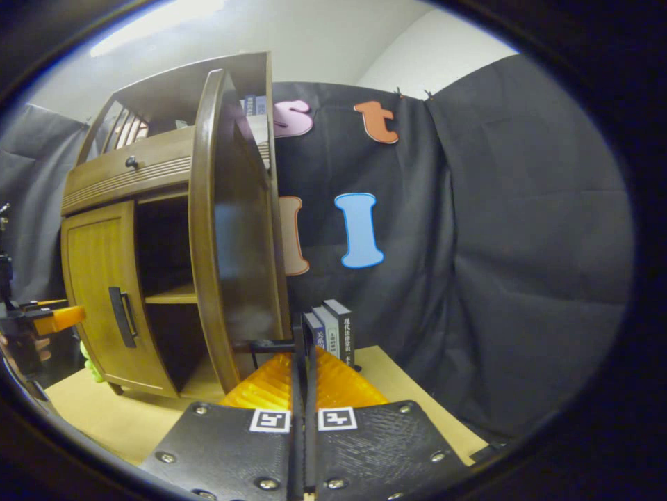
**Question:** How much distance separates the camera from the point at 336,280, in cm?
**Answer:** 63.2 cm

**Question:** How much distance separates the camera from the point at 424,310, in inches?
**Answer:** 26.7 in

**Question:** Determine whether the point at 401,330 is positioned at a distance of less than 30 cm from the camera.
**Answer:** no

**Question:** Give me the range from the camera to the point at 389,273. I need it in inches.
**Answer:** 25.5 in

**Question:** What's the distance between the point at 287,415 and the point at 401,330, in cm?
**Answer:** 70.3 cm

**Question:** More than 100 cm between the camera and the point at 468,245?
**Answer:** no

